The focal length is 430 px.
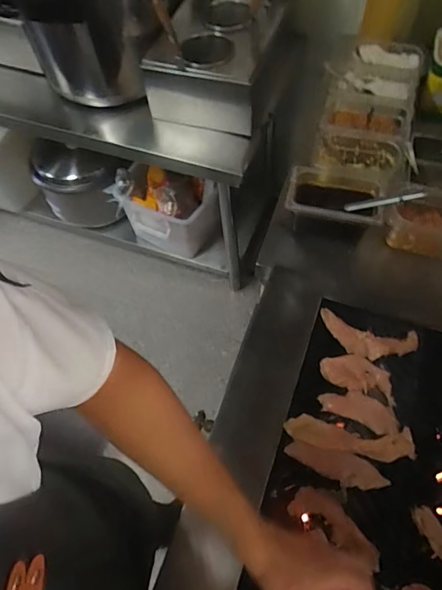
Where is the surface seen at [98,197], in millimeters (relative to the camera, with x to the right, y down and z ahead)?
(-439, -350, 1536)

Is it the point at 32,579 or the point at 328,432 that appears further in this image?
the point at 328,432

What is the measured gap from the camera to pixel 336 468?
2.015 ft

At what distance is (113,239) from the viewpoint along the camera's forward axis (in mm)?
1794

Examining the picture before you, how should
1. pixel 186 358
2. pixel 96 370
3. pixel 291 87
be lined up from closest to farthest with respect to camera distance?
pixel 96 370 < pixel 291 87 < pixel 186 358

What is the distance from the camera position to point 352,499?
1.956ft

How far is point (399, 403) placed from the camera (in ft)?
2.264

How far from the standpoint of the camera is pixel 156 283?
1792 mm

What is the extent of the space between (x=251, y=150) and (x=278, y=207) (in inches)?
12.71

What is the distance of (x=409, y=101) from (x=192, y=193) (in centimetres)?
85.0

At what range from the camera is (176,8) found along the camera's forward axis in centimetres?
116.5

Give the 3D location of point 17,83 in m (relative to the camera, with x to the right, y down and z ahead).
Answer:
(-0.614, -0.639, 1.293)

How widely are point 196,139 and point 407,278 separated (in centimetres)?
63.6

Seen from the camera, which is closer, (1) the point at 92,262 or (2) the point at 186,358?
(2) the point at 186,358

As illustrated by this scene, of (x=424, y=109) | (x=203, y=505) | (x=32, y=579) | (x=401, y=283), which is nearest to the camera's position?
(x=32, y=579)

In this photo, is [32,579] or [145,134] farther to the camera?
[145,134]

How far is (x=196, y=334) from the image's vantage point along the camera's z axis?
1690 millimetres

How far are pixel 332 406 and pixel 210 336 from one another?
3.387 ft

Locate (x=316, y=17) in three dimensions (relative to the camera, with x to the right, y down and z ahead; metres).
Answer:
(0.291, -0.843, 1.302)

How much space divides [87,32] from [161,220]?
57.1 centimetres

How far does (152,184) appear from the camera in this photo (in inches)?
56.46

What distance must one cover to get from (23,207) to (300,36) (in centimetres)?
121.7

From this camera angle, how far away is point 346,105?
2.991 ft
